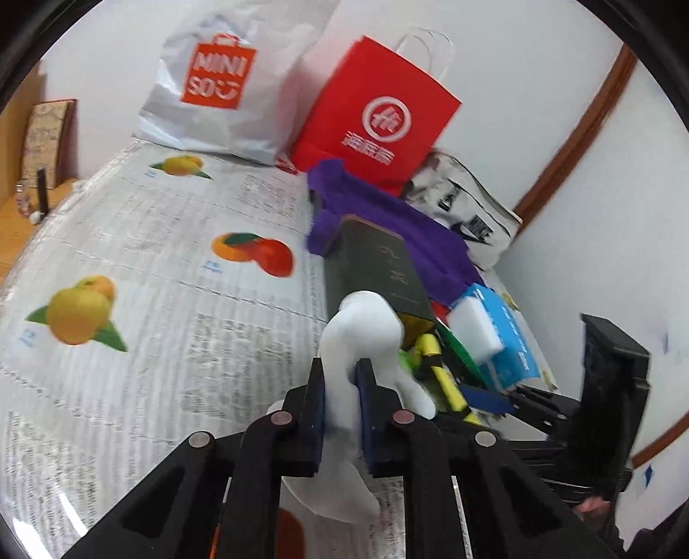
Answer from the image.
### What's the 3D distance the point at 491,142 to the table at 171,258 (mm)? Just the number.
760

### What's the 3D distance the point at 490,285 to the point at 389,268 (mm)? Just the number.
482

### What's the 3D distance the point at 336,111 to the point at 164,202 (mm)? Just the number.
308

